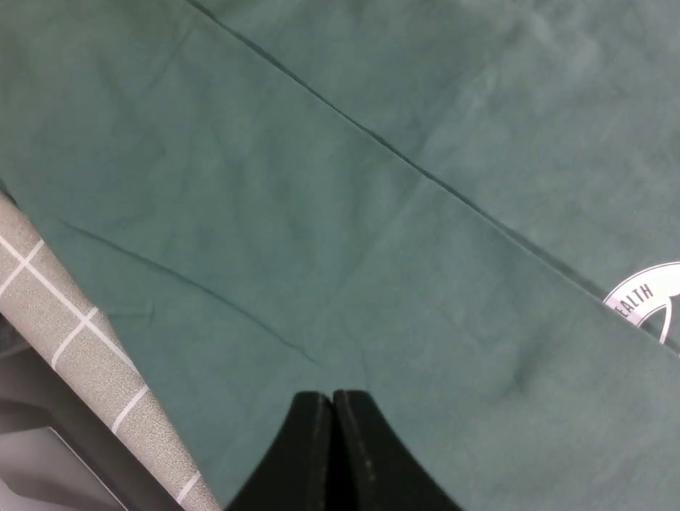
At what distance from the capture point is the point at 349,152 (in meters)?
0.317

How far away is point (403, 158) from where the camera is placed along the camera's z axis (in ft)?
1.028

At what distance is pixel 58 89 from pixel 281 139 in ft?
0.430

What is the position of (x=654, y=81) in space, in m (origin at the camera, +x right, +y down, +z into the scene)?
(0.137, -0.076, 0.297)

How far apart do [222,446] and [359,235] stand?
12.1 cm

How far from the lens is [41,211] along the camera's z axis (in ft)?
1.130

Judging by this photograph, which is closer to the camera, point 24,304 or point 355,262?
point 355,262

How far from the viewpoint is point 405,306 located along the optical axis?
0.302 metres

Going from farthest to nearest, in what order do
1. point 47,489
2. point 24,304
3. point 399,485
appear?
point 47,489 → point 24,304 → point 399,485

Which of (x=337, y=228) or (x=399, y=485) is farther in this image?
(x=337, y=228)

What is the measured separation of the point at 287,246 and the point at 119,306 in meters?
0.094

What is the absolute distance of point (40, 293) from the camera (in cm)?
34.0

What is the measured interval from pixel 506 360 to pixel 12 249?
25.8 centimetres

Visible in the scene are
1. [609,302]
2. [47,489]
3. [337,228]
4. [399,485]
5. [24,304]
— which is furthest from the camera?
[47,489]

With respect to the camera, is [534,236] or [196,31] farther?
[196,31]

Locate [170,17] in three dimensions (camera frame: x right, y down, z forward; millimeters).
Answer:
(-89, -125, 346)

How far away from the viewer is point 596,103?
0.300m

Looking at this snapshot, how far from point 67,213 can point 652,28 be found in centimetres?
29.4

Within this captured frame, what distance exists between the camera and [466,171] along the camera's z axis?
0.999 feet

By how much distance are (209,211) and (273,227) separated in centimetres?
3.5

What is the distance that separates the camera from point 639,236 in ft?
0.953

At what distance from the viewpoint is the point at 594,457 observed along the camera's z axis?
0.934 ft

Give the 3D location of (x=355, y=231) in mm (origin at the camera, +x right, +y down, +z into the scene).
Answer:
(8, -11, 311)
